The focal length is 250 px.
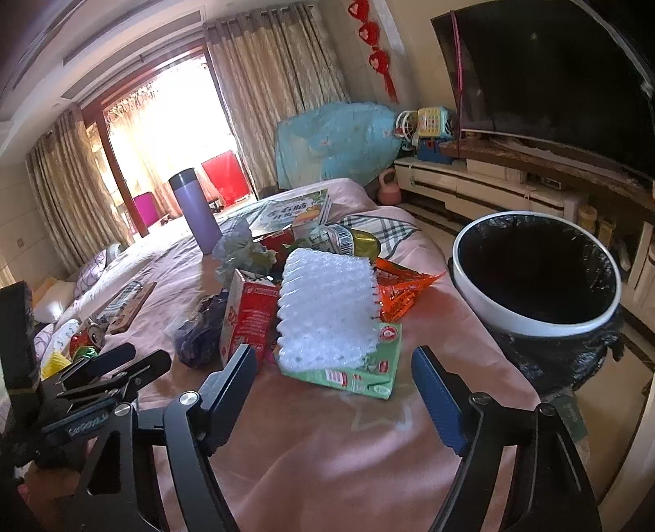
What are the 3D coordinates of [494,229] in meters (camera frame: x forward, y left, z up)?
(0.269, -0.207, 0.066)

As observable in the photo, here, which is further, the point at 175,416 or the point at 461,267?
the point at 461,267

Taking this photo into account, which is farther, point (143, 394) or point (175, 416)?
point (143, 394)

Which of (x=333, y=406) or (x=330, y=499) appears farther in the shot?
(x=333, y=406)

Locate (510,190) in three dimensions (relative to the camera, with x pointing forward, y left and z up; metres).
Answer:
(0.809, -0.743, 0.380)

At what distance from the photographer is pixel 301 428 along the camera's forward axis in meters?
0.159

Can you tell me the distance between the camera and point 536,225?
0.244 metres

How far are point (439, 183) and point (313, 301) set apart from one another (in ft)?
4.479

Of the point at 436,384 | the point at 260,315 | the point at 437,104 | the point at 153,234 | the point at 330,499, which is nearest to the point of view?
the point at 436,384

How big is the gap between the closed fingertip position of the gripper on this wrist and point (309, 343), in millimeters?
15

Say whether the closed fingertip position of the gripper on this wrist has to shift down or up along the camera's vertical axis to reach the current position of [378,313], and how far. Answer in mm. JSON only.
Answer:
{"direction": "up", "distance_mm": 20}

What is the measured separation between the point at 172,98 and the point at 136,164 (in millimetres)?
1035

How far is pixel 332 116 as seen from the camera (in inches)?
64.55

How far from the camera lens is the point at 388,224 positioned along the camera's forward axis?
1.185 ft

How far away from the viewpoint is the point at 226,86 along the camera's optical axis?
5.335 feet

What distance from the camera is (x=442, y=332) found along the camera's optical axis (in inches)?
7.43

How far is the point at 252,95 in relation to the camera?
177.5 cm

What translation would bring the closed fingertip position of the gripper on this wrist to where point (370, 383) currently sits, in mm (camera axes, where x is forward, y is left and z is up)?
(26, -24, -30)

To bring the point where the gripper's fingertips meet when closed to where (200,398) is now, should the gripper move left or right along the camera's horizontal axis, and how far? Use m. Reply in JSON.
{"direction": "left", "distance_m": 0.046}

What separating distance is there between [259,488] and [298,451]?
41 mm

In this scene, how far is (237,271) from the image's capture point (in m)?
0.210

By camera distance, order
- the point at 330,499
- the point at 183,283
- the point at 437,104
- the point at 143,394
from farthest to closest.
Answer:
the point at 437,104
the point at 183,283
the point at 143,394
the point at 330,499

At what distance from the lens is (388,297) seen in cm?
20.6

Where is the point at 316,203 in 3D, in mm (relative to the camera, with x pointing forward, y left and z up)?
(476, 30, 153)

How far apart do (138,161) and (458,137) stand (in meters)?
3.673

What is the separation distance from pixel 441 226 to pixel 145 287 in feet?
4.476

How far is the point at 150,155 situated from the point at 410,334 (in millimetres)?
3796
